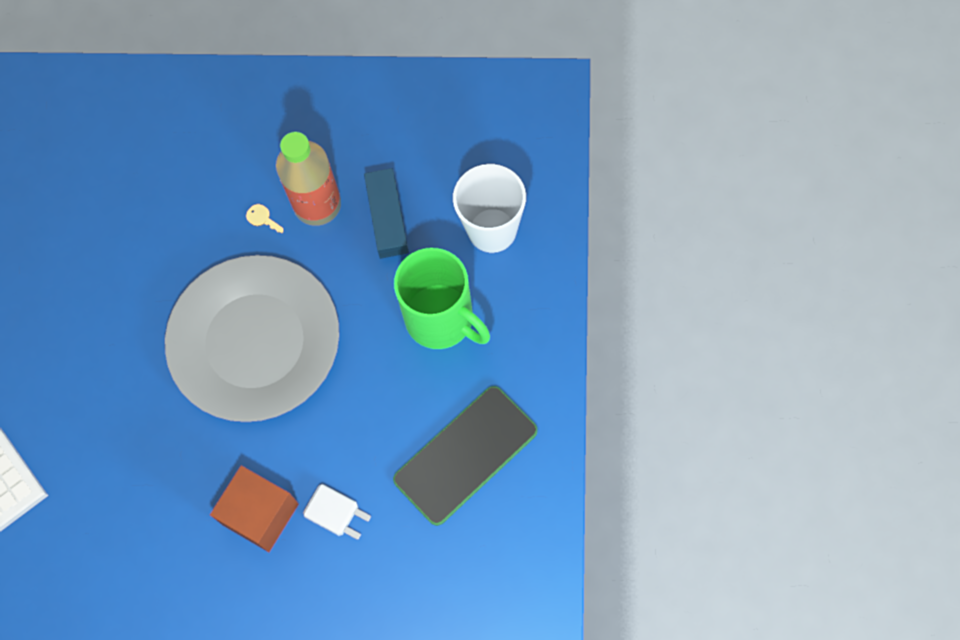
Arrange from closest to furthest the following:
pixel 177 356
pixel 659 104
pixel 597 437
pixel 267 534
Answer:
pixel 267 534 → pixel 177 356 → pixel 597 437 → pixel 659 104

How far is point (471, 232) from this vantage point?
147.5cm

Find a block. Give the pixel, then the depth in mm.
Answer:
(386, 213), 1525 mm

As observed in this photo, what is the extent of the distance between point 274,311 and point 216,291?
7.1 cm

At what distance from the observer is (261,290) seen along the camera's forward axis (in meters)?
1.523

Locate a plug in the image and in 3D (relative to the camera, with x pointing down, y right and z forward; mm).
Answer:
[333, 511], at (205, -157, 1424)

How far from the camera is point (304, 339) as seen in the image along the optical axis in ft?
4.930

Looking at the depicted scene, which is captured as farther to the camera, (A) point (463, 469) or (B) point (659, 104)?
(B) point (659, 104)

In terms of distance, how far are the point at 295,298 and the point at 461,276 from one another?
204mm

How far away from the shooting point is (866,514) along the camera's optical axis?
2.137m

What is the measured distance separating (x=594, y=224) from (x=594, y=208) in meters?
0.031

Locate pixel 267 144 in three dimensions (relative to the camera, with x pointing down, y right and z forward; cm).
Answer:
(-21.0, -25.4, 159.1)

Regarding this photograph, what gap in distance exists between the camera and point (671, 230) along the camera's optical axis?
231.4 cm

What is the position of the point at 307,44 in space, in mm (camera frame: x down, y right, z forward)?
(-512, -320, 2469)

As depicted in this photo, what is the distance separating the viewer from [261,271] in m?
1.523

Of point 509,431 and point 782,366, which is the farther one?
point 782,366

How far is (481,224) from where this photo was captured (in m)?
1.540

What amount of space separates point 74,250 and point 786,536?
3.947 ft

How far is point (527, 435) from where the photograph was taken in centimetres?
145.1
